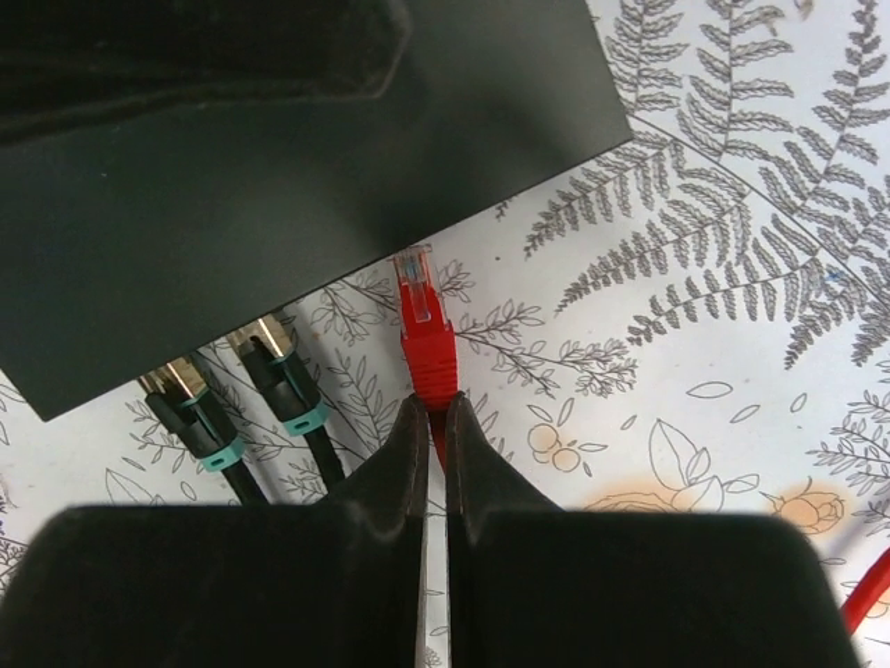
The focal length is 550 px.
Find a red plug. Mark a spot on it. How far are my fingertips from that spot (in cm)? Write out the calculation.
Where the fingertips would meet: pixel (440, 410), depth ~ 14.9 cm
Red plug: pixel (427, 334), depth ~ 13.4 cm
Forward = object depth - fingertip depth = 13.4 - 14.9 = -1.5 cm
Right of the fingertips ~ -0.3 cm
Down from the fingertips ~ -2.0 cm
Straight-line distance = sqrt(forward**2 + right**2 + down**2) = sqrt((-1.5)**2 + (-0.3)**2 + (-2.0)**2) = 2.5 cm
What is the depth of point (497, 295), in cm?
14.9
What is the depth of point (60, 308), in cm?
12.5
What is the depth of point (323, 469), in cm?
15.3
